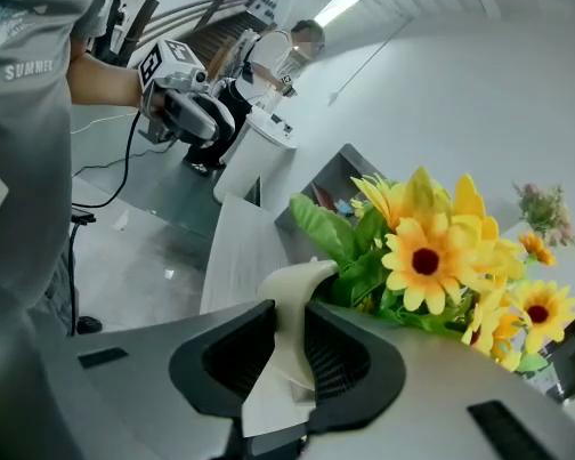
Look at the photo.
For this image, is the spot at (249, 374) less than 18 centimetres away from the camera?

Yes.

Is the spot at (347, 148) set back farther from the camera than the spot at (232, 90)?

No.

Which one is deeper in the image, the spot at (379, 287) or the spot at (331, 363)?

The spot at (379, 287).

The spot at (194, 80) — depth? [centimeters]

Around 20.3 centimetres.

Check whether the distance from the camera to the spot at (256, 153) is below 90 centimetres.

No.

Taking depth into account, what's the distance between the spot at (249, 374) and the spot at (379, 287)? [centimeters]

Around 9.2 centimetres.

